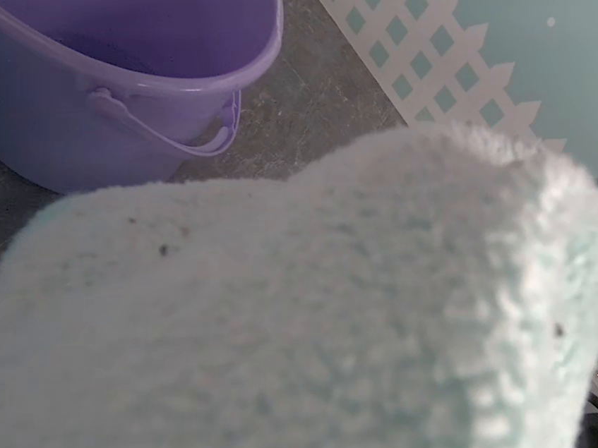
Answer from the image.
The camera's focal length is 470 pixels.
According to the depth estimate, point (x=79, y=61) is 29 cm from the camera.
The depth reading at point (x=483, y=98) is 67 cm.
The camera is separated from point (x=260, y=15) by 41 cm.
